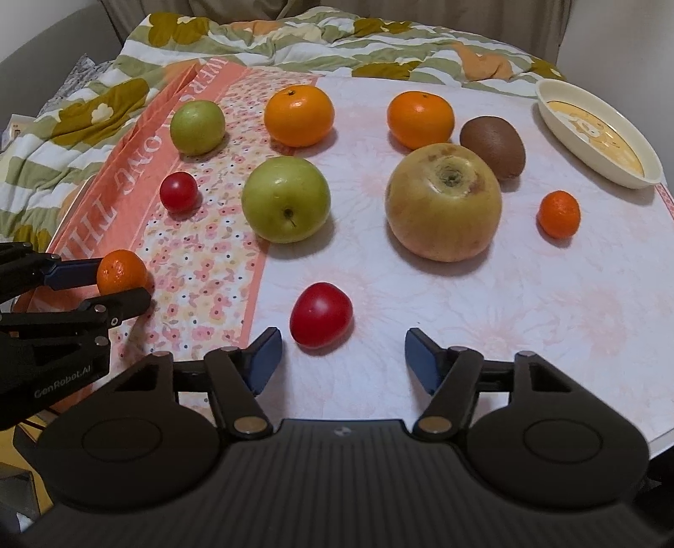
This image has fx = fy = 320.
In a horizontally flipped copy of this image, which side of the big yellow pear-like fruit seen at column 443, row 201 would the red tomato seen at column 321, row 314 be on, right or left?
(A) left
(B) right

(B) right

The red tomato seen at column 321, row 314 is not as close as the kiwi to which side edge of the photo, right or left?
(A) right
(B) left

(A) right

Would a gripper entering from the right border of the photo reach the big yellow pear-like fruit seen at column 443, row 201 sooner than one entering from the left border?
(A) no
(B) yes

(B) yes

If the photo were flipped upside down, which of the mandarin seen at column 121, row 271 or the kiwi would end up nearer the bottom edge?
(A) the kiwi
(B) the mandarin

(A) the kiwi

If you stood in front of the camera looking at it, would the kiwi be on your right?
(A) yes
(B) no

(B) no

